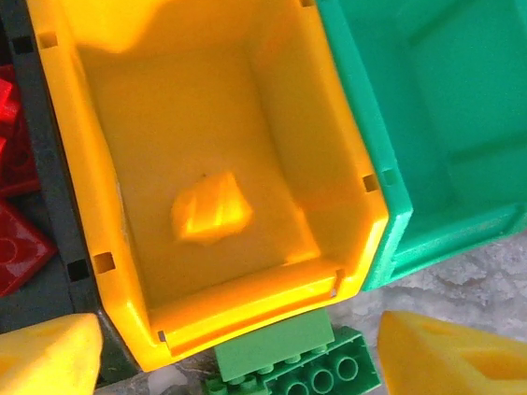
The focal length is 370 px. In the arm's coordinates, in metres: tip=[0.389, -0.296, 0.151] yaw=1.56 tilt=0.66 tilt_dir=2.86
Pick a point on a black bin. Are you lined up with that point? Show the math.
Black bin: at (33, 111)
Going straight down, the gripper lands at: (200, 301)
Error right in the image ≈ -0.069 m
Error up in the image ≈ 0.074 m
Image right, in the arm's axes = (cos(yaw), sin(yaw)) = (cos(1.56), sin(1.56)) = (0.011, 1.000)
Image up, in the arm's axes = (-sin(yaw), cos(yaw)) = (-1.000, 0.011)
Move = error right × image right + error up × image up = -0.069 × (0.011, 1.000) + 0.074 × (-1.000, 0.011) = (-0.075, -0.068) m
New position = tip + move = (0.389, -0.296) + (-0.075, -0.068) = (0.314, -0.364) m
Length of the move = √((-0.075)² + (-0.068)²) = 0.101 m
Lined up (within 0.02 m)? 0.101 ≥ 0.02, so no
